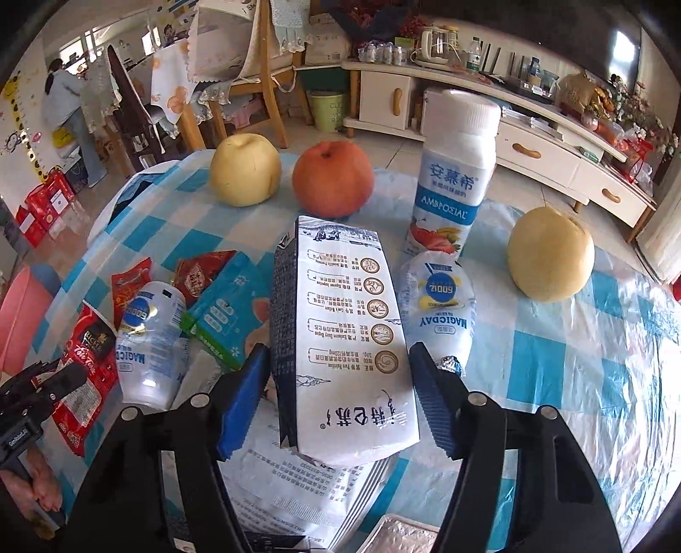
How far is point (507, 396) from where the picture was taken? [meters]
roughly 0.144 meters
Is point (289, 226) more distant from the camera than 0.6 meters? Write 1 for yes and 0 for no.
0
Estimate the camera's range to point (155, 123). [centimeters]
roughly 88.8 centimeters
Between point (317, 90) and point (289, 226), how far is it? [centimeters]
roughly 136.7 centimeters
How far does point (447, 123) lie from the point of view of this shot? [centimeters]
roughly 12.8 centimeters
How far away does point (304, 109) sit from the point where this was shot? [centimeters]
roughly 135.2 centimeters
